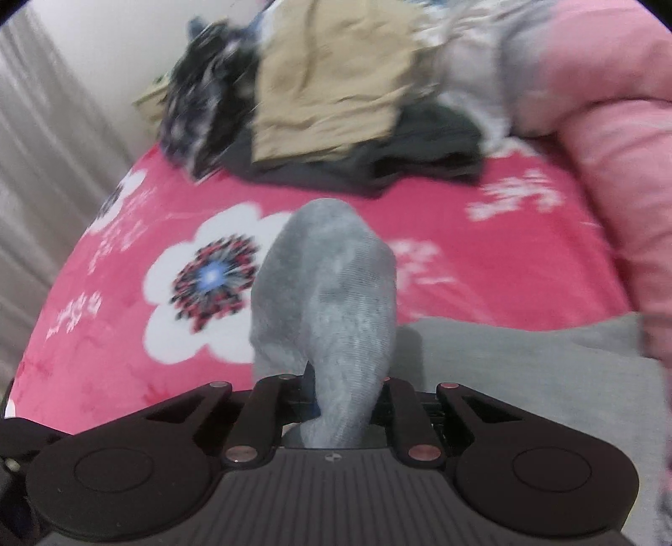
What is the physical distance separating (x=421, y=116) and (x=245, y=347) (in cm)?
31.2

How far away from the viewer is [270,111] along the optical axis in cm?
38.4

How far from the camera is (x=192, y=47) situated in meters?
0.374

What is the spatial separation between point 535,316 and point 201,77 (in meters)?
0.567

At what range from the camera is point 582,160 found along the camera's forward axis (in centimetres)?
24.8

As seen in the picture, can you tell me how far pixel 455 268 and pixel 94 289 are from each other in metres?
0.475

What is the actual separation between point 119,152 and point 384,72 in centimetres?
150.3

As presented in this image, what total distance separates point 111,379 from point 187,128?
42.4cm

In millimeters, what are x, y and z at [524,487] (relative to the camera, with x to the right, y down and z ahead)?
(35, 38, 41)

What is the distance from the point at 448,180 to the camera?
12.13 inches

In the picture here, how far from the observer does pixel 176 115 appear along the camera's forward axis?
46.7 cm

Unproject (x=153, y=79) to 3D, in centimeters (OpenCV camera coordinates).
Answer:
(-93.4, -105.3, 114.2)

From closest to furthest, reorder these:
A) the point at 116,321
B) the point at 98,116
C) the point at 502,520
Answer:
the point at 502,520 < the point at 116,321 < the point at 98,116

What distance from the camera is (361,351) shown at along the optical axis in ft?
0.276

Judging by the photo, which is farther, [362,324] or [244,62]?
[244,62]

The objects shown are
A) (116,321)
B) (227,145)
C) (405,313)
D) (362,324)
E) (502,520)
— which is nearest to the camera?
(502,520)

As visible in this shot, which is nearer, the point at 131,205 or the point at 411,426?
the point at 411,426

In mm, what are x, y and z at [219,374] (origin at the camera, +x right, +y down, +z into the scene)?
(-101, 79, 252)

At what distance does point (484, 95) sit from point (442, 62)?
0.078m

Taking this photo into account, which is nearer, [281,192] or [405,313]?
[405,313]

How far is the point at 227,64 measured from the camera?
1.255 feet

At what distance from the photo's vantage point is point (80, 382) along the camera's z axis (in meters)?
0.285

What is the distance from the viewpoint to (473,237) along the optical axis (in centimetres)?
26.0
